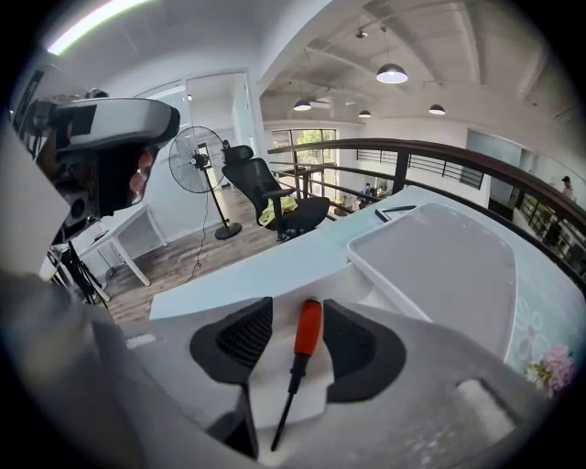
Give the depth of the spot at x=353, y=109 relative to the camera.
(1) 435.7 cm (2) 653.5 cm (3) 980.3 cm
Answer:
(1)
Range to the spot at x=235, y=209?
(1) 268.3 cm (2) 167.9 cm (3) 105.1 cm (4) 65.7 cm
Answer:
(1)
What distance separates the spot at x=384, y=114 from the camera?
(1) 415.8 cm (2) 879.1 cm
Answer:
(1)
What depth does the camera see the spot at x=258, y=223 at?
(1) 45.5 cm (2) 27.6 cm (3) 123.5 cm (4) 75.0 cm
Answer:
(3)
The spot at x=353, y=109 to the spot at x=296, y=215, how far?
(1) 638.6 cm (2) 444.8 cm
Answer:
(1)
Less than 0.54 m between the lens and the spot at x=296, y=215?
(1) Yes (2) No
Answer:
(2)
